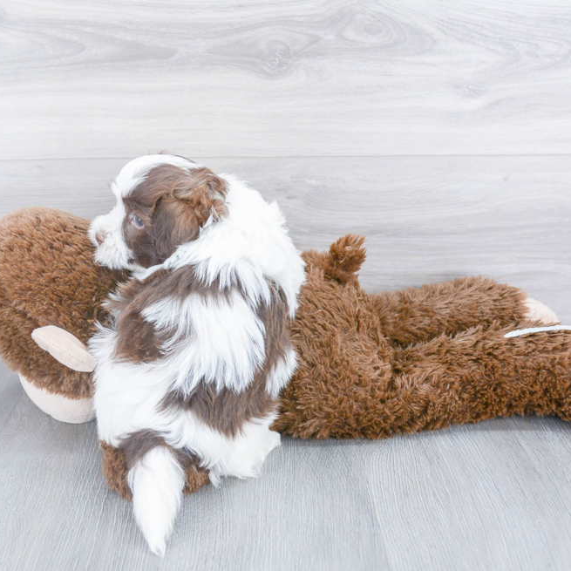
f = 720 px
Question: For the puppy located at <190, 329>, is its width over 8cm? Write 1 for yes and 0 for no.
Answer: 1

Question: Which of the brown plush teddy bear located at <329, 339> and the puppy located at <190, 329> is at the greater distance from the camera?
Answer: brown plush teddy bear

